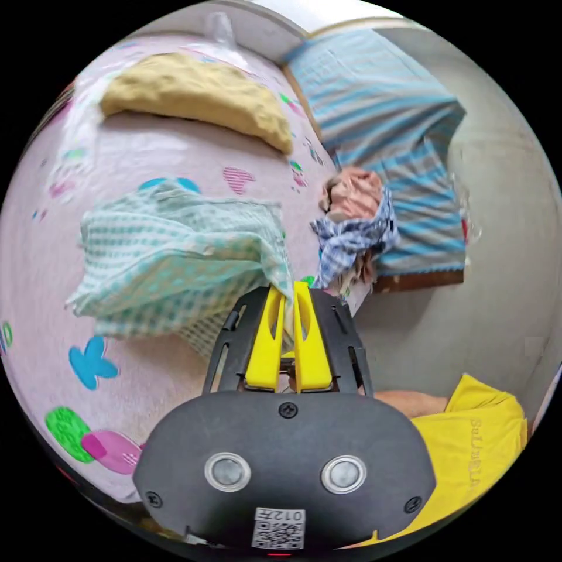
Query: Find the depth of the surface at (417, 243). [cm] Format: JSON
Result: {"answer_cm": 84.5}
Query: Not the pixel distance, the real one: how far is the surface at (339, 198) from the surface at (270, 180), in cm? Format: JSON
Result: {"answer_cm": 36.2}
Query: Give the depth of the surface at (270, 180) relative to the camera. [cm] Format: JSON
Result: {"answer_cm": 49.6}
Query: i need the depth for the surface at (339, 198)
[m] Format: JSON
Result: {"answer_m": 0.685}
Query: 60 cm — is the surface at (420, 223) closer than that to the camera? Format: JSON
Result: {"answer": false}
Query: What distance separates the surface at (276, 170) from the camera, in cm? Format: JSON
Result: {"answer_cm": 52.1}
